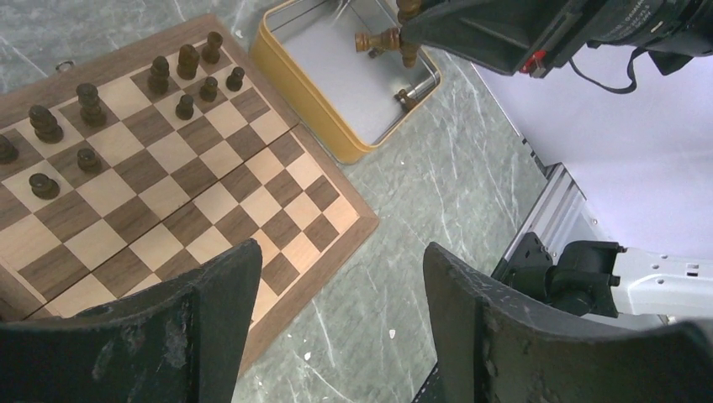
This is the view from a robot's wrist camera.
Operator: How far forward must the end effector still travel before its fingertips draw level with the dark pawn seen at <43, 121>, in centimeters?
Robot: 12.2 cm
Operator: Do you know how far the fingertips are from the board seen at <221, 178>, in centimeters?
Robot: 22.8 cm
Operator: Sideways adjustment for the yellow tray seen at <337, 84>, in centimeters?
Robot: 2.0 cm to the left
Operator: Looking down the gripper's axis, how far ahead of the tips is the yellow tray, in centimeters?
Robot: 32.9 cm
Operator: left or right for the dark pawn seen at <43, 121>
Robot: left
